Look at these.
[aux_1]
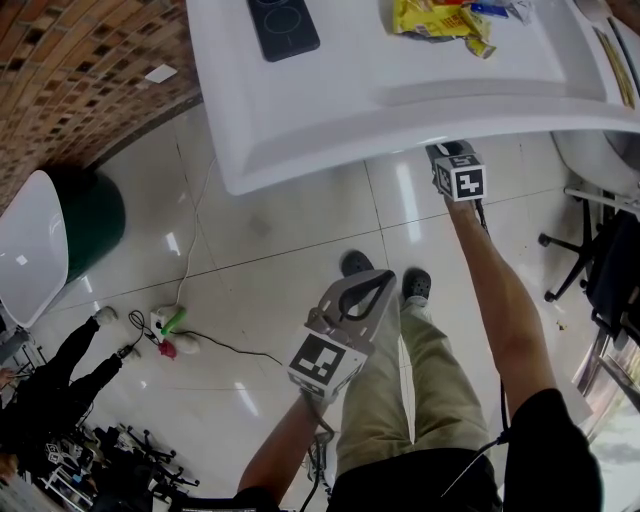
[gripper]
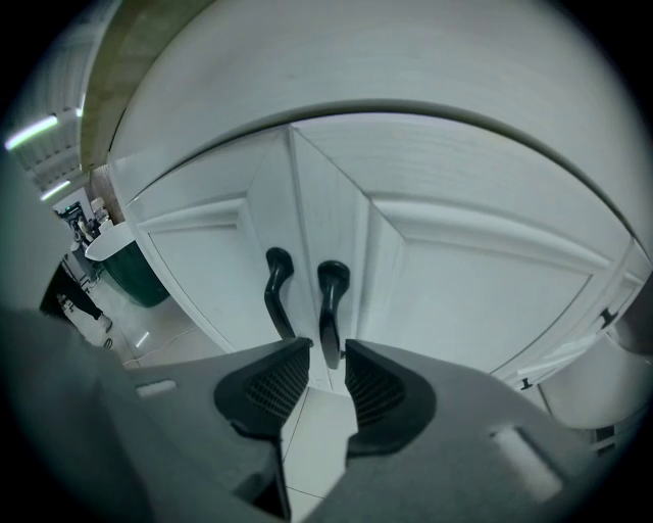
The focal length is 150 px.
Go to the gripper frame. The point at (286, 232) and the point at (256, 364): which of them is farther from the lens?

It would be the point at (286, 232).

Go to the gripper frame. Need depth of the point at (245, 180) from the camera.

Close to 2.8 inches.

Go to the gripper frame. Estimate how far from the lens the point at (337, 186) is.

2.5 inches from the camera.

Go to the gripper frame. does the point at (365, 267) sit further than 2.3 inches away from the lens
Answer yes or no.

Yes.

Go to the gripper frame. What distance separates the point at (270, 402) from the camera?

The camera is 2.5 inches from the point at (270, 402).

